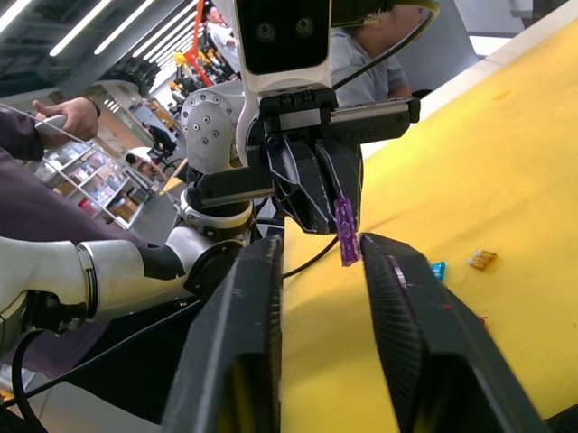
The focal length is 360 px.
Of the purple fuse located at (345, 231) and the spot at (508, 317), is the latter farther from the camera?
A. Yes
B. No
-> A
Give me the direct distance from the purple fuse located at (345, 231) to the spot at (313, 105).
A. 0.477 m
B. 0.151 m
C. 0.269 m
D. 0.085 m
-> D
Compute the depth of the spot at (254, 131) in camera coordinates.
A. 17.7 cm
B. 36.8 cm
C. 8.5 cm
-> A
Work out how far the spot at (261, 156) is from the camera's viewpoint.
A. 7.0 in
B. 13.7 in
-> A
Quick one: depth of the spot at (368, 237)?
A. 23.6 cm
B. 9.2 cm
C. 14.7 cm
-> B
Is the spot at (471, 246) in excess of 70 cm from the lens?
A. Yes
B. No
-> B
